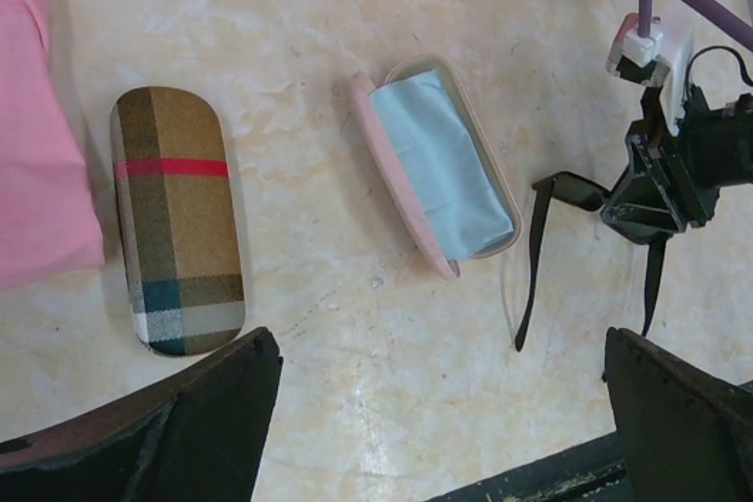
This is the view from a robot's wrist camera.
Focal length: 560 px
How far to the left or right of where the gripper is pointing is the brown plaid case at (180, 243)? It's 14.8 centimetres to the left.
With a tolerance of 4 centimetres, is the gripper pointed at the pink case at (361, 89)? No
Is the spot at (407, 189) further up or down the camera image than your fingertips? The spot at (407, 189) is further up in the camera image.
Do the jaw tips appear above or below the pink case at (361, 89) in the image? In the image, the jaw tips are below the pink case at (361, 89).
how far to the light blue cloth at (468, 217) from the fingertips roughly 28.9 centimetres
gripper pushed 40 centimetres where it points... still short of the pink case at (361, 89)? No
